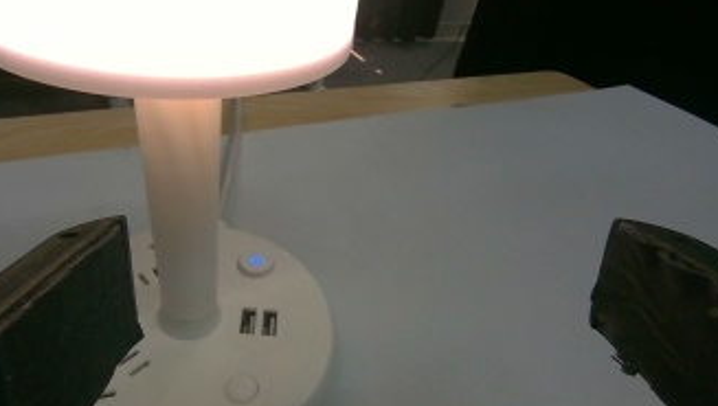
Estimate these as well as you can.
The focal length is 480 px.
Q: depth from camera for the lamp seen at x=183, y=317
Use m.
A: Around 0.17 m.
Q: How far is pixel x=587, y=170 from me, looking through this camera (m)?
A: Roughly 0.41 m from the viewpoint.
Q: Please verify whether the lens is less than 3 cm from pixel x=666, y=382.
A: No.
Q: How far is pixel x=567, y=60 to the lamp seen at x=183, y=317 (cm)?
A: It comes to 106 cm.
